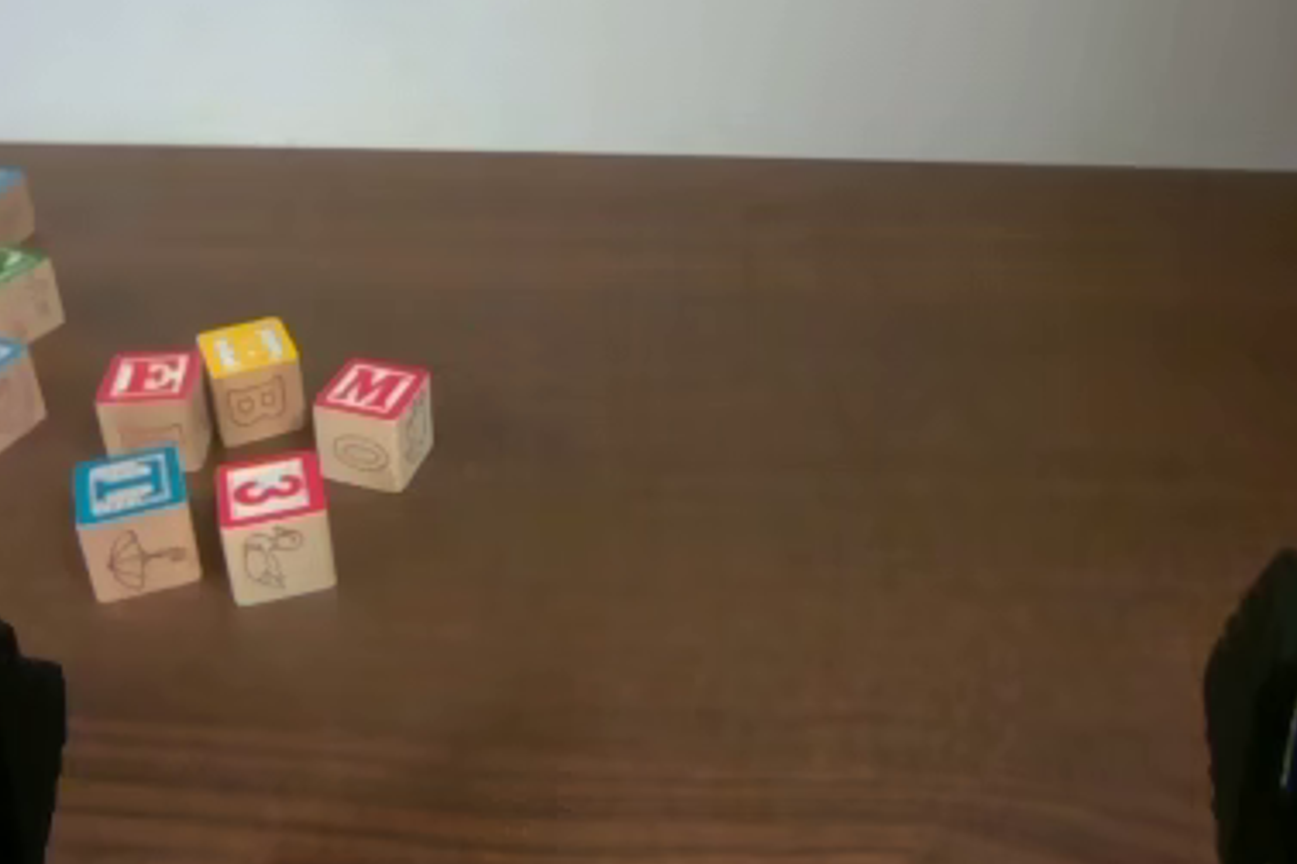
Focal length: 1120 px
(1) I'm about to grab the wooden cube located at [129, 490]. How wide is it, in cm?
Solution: 3.0 cm
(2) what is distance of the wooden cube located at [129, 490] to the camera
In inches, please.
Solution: 12.9 in
